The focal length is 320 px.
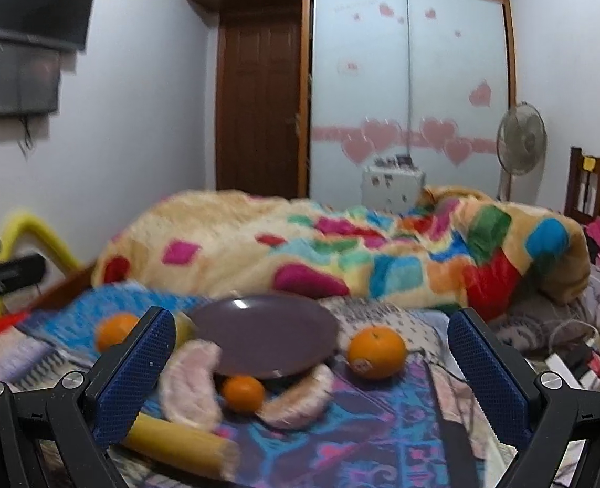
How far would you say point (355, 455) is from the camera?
0.21m

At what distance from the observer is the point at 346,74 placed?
1990mm

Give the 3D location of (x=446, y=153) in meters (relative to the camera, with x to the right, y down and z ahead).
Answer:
(1.011, -0.611, 2.011)

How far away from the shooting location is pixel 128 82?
1.61 metres

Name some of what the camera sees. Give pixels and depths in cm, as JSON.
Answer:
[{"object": "bright blanket", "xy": [346, 251], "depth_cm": 79.6}, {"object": "patterned cloth", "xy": [361, 440], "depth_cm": 23.0}]

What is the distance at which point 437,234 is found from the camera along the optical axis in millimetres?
932

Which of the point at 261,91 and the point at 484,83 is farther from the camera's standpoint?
the point at 261,91

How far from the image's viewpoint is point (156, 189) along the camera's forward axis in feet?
7.06

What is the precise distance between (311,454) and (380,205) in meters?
1.73

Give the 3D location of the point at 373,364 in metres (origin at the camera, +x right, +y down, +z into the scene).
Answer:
(0.070, 0.116, 0.293)

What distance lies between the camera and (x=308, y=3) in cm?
180.9

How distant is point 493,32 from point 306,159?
1.72 m

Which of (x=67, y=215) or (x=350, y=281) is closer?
(x=350, y=281)

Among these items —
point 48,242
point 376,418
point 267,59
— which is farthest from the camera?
point 267,59

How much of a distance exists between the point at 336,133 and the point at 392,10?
1.01m

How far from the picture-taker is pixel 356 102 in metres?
2.04

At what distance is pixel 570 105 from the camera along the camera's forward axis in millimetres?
1159

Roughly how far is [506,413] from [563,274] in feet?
2.34
